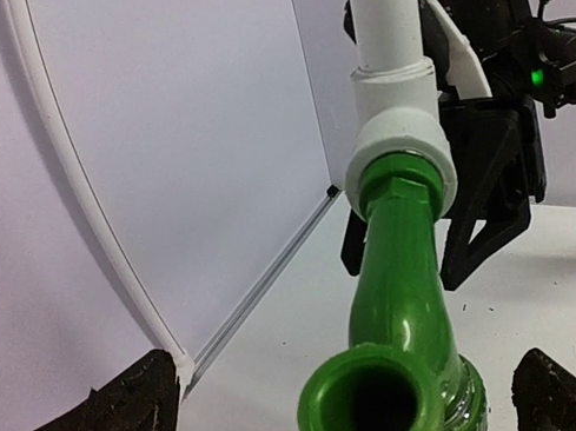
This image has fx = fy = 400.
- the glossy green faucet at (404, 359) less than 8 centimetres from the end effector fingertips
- Yes
